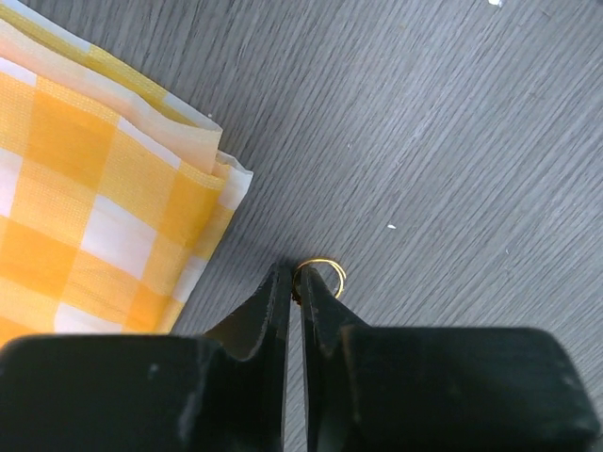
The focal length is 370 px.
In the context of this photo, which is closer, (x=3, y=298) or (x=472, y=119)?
(x=472, y=119)

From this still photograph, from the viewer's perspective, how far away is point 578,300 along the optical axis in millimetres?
160

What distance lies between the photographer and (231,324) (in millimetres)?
85

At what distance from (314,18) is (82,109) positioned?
0.260 feet

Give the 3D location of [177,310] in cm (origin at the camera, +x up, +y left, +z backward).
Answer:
(-3.4, 5.1, -15.2)

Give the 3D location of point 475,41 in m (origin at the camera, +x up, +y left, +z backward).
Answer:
(0.059, -0.055, -0.116)

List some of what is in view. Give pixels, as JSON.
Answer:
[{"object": "small gold ring", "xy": [321, 267]}]

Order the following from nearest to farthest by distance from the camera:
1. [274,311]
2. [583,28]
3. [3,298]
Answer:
[274,311] < [583,28] < [3,298]

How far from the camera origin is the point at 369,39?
11.6 centimetres

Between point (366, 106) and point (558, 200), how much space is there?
3.29 inches

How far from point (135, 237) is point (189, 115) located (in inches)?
1.92

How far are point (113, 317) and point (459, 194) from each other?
0.146 metres

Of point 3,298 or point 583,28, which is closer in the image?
point 583,28

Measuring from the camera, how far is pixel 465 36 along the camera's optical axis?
0.379 ft

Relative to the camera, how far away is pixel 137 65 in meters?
0.118

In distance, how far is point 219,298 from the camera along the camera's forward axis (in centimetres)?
15.7

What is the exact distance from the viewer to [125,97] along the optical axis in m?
0.118

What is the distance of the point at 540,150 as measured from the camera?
13.1 centimetres
